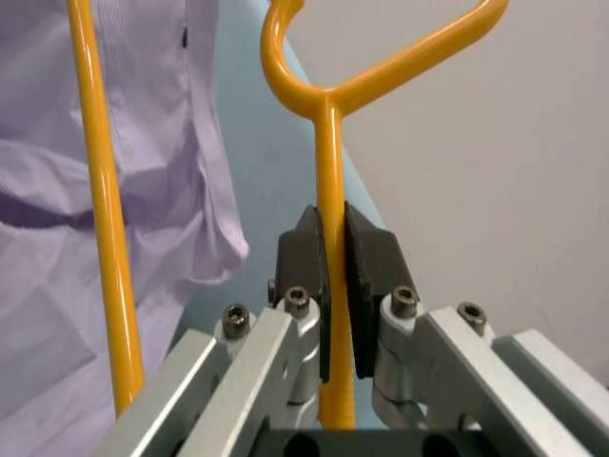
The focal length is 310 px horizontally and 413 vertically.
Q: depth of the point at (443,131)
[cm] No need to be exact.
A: 64
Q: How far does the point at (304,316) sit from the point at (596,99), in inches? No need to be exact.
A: 30
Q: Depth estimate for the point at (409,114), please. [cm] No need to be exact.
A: 66
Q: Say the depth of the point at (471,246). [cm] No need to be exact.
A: 62
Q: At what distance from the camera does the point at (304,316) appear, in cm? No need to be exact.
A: 9
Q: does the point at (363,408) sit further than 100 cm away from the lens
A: no
